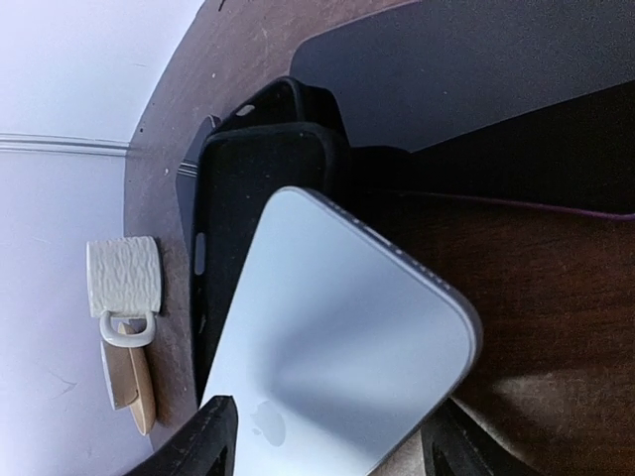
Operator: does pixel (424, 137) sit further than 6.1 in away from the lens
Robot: No
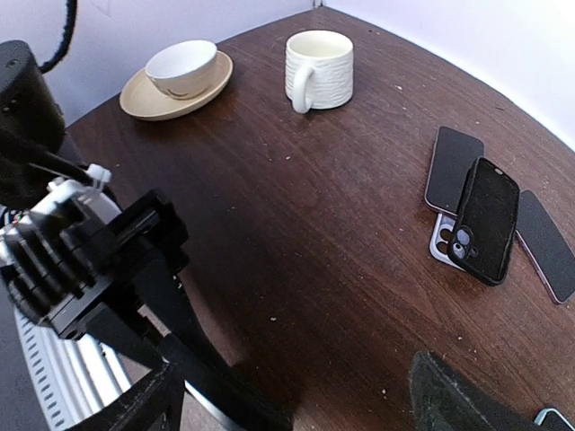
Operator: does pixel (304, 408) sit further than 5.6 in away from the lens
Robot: Yes
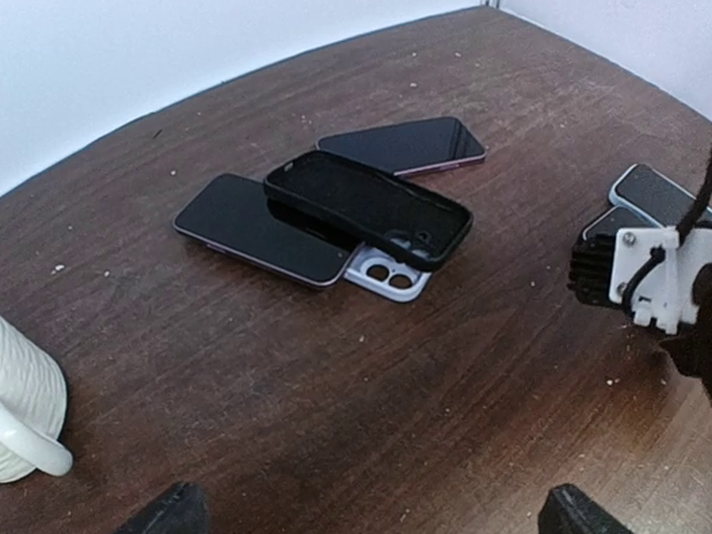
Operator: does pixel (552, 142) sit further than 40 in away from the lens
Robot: No
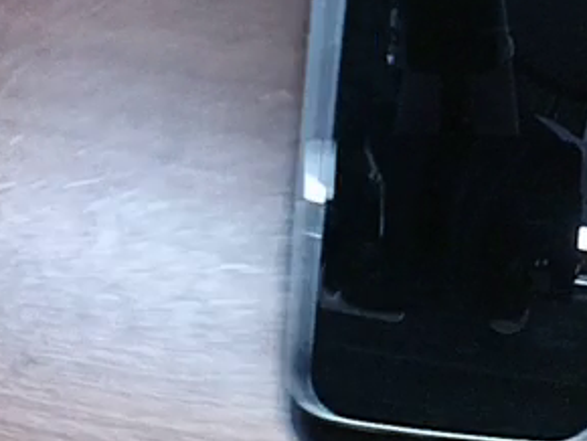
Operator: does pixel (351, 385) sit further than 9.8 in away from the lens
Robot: No
